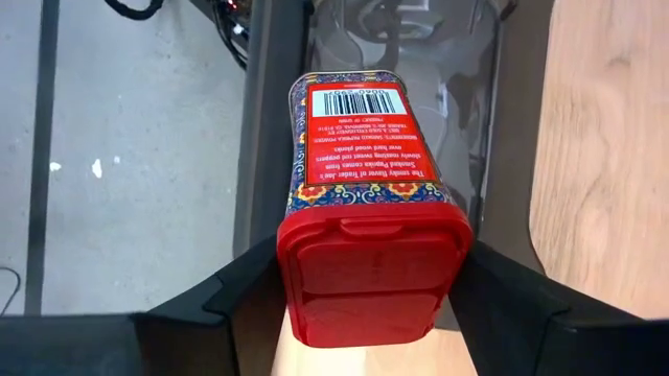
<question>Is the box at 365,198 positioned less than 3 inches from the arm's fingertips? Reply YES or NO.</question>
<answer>YES</answer>
